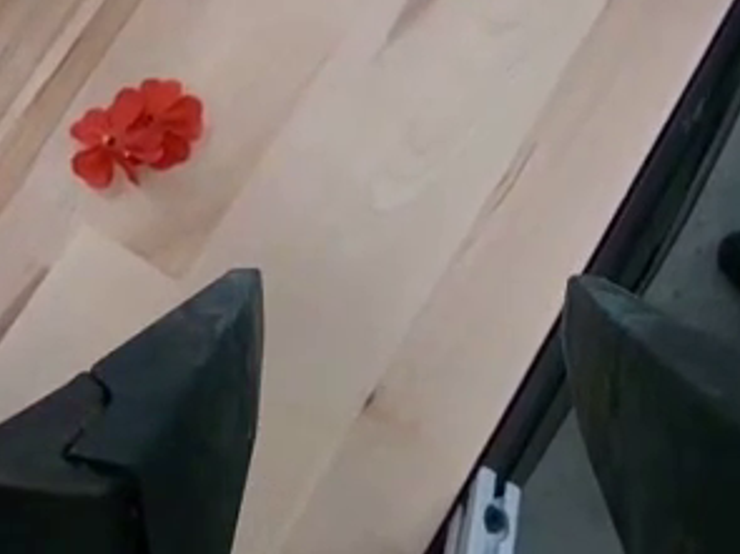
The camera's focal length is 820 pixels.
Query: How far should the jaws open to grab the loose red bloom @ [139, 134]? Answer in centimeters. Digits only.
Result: 3.5
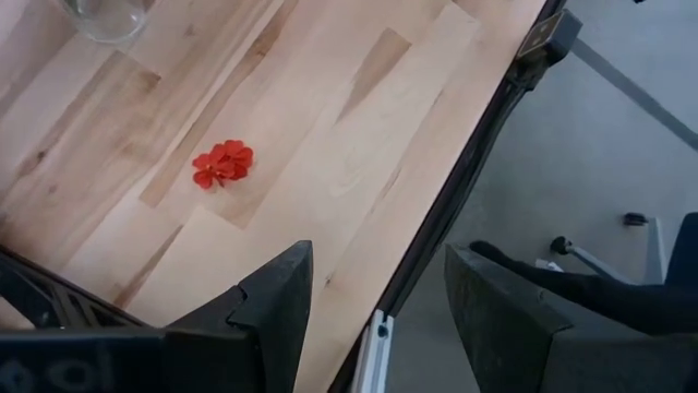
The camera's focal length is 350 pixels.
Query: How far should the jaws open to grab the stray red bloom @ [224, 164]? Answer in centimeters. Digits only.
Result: 3.5
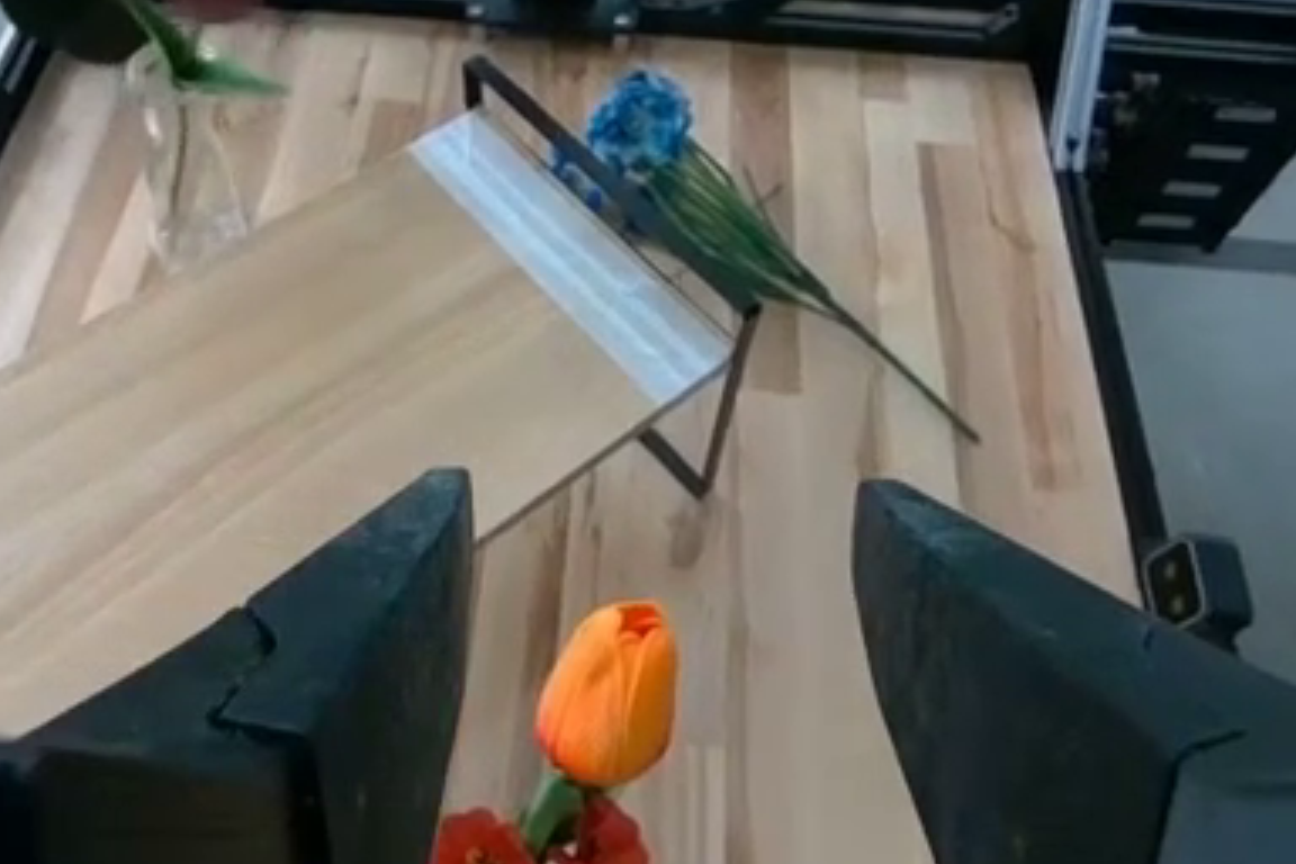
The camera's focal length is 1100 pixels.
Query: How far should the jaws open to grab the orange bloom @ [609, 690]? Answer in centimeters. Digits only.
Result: 3.5
